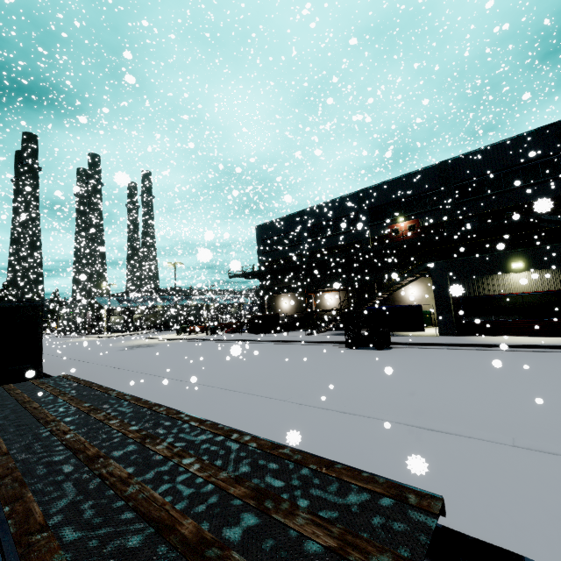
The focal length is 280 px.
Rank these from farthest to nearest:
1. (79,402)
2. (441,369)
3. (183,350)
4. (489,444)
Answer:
(183,350) > (441,369) > (79,402) > (489,444)

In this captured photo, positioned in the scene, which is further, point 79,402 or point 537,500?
point 79,402

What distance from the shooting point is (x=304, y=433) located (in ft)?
19.0

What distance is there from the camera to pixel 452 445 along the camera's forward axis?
4.89 m

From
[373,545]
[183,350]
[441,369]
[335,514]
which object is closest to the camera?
[373,545]

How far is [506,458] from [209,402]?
6915 mm

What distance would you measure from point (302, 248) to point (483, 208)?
61.7 feet

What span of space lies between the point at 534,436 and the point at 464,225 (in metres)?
23.7

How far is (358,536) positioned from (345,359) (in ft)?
43.3

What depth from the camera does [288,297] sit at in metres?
37.3

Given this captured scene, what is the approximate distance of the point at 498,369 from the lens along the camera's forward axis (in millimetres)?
10469

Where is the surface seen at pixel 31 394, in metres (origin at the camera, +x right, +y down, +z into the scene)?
(-5.56, 2.55, 6.25)

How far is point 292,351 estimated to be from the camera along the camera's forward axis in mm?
18328

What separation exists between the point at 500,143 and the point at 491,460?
2802cm

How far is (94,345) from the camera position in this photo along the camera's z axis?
35.2 meters

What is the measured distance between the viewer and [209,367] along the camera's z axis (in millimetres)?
15141

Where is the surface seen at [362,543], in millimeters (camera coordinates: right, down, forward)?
(507, 1623, 1734)

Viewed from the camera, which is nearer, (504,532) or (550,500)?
(504,532)

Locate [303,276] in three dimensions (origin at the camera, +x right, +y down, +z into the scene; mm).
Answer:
(2968, -504, 35844)

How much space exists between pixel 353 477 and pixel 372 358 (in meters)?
12.8

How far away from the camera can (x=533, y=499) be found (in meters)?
3.50

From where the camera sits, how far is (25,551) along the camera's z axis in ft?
6.12

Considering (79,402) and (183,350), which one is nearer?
(79,402)
